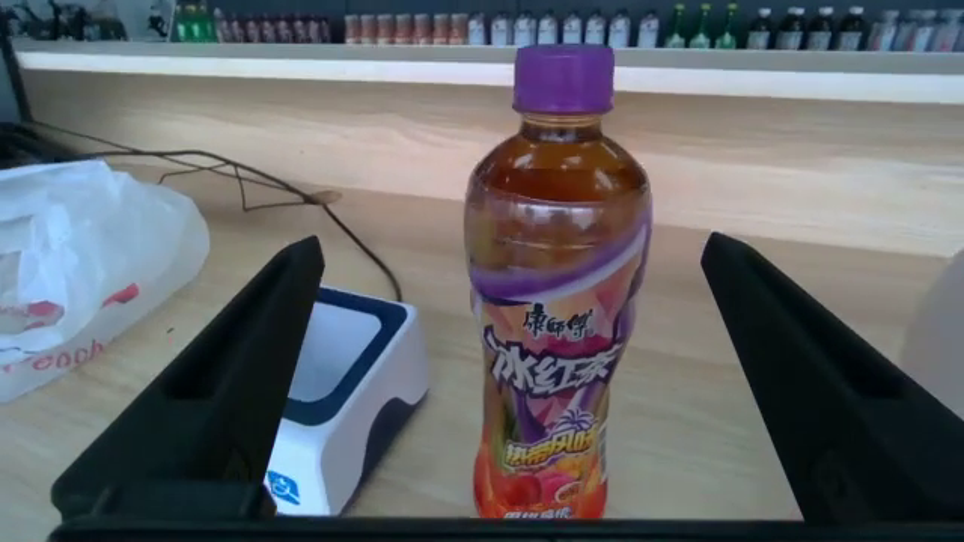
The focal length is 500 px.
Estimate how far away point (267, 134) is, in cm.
65.4
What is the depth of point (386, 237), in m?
0.528
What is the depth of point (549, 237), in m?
0.141
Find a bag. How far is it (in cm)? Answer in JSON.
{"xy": [106, 243], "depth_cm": 35.3}
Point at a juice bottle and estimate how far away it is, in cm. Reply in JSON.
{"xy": [558, 197], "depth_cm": 13.8}
